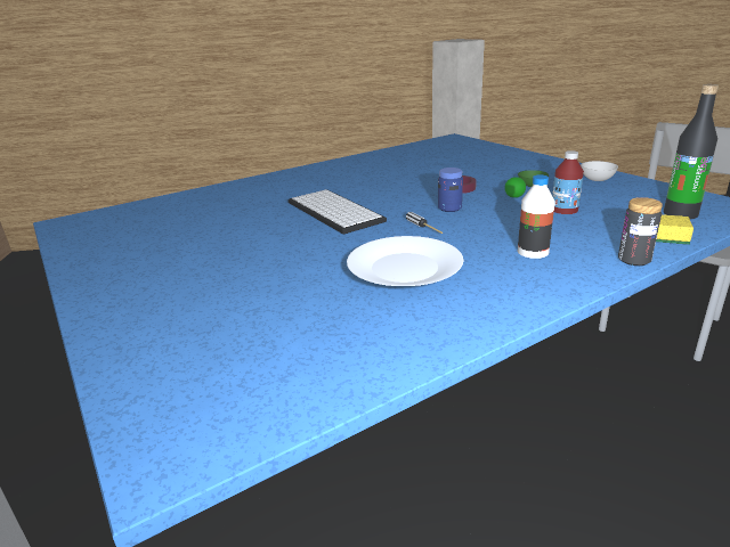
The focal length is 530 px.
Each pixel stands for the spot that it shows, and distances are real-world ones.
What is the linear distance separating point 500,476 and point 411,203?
0.927 m

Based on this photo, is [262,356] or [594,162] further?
[594,162]

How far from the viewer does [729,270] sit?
2318mm

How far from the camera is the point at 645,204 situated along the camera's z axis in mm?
1025

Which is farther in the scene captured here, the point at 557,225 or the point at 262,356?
the point at 557,225

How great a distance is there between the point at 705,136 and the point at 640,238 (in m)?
0.358

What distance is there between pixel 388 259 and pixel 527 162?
2.831 feet

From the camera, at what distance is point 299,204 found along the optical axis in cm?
146.4

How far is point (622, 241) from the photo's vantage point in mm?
1076

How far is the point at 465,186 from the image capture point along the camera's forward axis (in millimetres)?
1515

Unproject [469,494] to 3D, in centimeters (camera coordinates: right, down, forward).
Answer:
(32.3, 68.3, 164.9)

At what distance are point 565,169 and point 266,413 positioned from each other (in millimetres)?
955

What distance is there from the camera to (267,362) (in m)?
0.841

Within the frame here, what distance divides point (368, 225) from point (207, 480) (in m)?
0.806

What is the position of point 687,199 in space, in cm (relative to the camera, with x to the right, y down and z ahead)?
(75.9, -17.3, 125.4)

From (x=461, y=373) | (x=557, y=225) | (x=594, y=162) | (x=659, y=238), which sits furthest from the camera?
(x=594, y=162)

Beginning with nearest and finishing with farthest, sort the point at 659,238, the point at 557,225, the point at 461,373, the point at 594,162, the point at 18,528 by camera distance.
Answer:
1. the point at 461,373
2. the point at 659,238
3. the point at 557,225
4. the point at 18,528
5. the point at 594,162

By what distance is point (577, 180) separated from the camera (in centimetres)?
130.2

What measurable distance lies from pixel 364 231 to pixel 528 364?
123.4 centimetres

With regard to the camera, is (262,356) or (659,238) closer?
(262,356)

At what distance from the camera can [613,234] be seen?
3.996ft

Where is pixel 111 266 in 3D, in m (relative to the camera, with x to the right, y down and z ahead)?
(-0.570, -0.017, 1.197)

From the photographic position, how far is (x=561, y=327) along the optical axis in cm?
92.7
